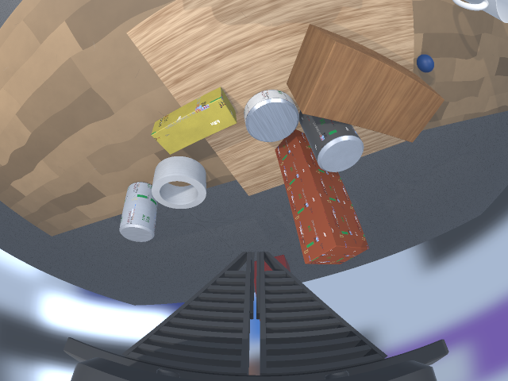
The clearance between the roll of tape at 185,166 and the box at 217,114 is 4 centimeters.
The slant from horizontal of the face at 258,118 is 0°.
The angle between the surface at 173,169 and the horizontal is 90°.
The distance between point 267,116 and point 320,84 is 11 centimeters.
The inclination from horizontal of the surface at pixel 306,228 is 90°.
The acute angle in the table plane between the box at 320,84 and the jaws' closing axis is 16°.
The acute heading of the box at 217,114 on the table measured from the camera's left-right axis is 23°.
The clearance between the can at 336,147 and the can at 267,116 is 1 centimeter.
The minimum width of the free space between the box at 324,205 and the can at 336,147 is 1 centimeter.
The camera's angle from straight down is 54°.
